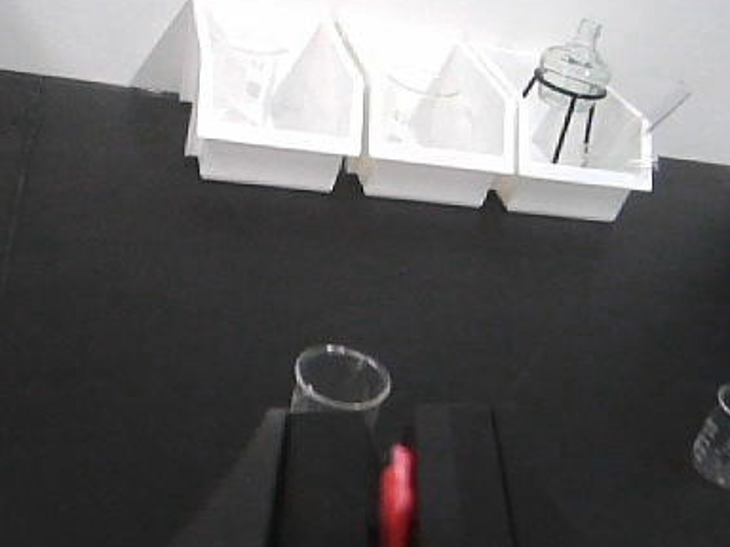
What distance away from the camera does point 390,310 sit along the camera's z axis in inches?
30.08

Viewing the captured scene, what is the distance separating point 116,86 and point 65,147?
0.176 meters

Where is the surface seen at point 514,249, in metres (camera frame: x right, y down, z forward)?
(0.145, -0.023, 0.905)

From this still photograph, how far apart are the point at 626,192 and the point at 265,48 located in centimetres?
42.0

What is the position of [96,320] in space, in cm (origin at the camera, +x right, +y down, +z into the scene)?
(-18.8, 3.2, 66.7)

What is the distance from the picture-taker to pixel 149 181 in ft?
2.804

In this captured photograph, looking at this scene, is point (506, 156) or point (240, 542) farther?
point (506, 156)

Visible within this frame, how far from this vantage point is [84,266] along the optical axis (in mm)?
719

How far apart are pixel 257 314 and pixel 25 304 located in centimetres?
16.3

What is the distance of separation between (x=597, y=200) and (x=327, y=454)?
3.008 ft

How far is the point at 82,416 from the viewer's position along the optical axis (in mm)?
585

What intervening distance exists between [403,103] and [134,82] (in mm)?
311

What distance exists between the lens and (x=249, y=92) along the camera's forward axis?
1013mm

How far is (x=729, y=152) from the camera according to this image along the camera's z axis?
4.138ft

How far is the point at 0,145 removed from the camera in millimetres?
849

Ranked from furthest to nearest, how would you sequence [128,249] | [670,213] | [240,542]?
[670,213] > [128,249] > [240,542]

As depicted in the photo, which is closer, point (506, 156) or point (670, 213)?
point (506, 156)

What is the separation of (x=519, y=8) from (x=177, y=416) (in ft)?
2.274

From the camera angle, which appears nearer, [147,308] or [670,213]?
[147,308]

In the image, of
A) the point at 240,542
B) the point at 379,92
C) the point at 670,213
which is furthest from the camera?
the point at 670,213

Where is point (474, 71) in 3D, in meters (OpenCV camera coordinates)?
(0.120, -0.223, 1.019)

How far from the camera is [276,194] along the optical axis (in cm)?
88.9

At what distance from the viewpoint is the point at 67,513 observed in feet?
1.705
